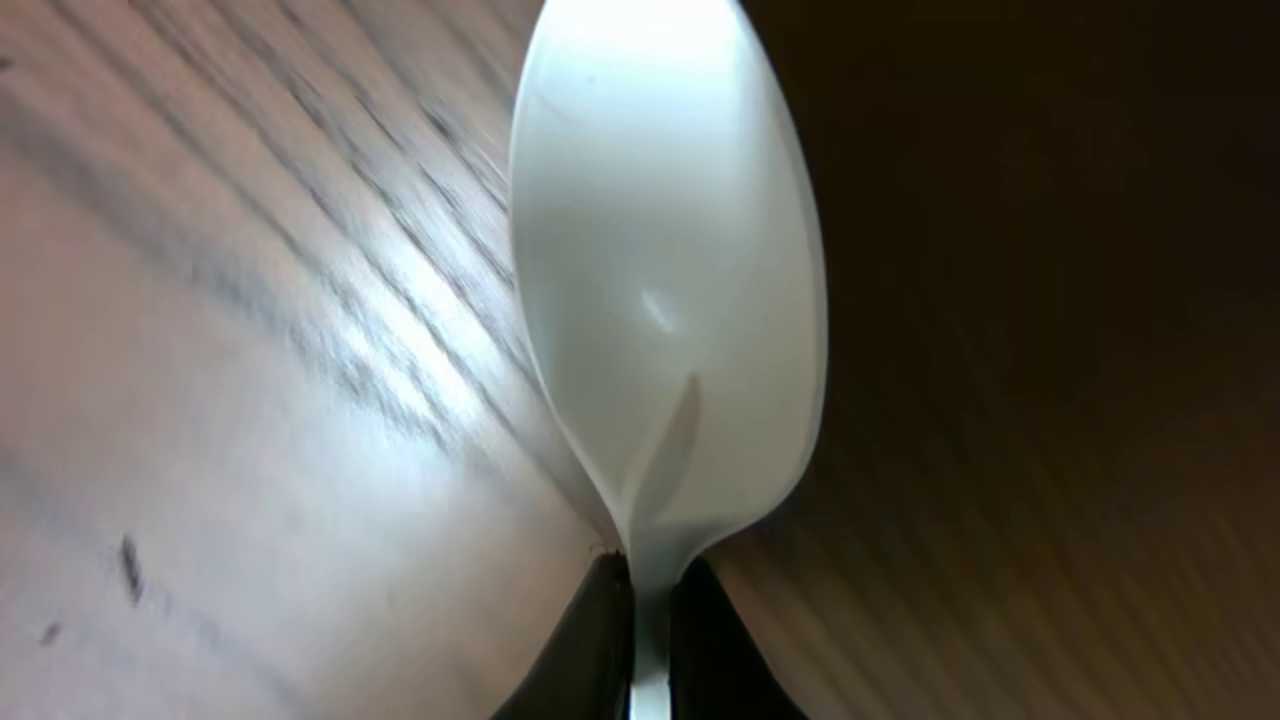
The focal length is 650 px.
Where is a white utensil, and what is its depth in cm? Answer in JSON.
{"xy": [673, 291], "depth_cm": 8.4}
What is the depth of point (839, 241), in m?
0.08
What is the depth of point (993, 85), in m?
0.07
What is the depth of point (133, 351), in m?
0.09
